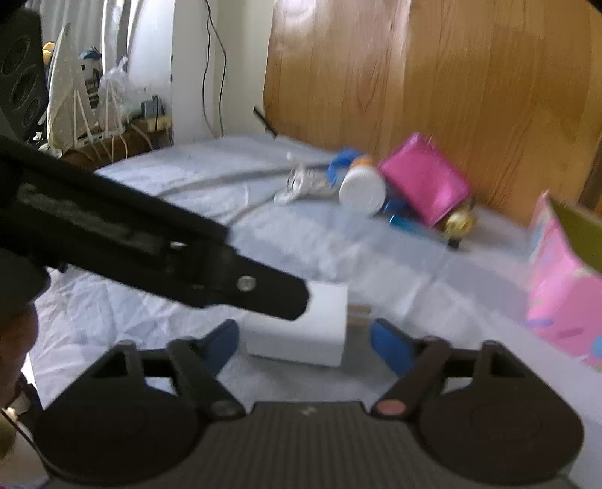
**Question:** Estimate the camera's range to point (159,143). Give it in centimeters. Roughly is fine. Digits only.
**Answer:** 67

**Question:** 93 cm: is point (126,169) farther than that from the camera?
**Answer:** nope

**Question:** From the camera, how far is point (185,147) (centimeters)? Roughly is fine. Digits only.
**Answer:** 66

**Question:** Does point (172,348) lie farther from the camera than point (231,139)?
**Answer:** nope

